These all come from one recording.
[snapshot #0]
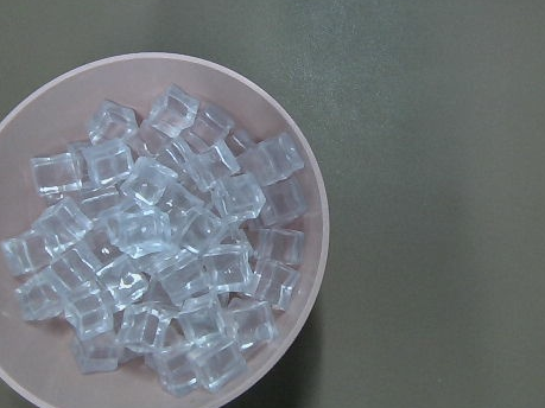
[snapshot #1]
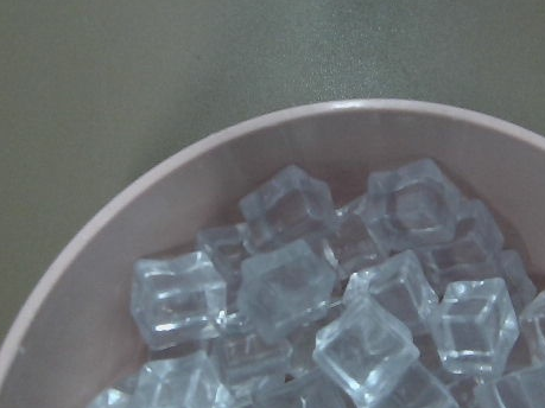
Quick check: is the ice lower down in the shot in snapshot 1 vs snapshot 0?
yes
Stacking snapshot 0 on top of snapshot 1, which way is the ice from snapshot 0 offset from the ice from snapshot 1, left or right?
left
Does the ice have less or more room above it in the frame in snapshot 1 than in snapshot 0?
more
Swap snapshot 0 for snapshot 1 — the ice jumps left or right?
right
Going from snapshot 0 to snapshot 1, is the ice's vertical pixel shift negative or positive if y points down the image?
positive
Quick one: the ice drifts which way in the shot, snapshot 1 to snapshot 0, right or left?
left
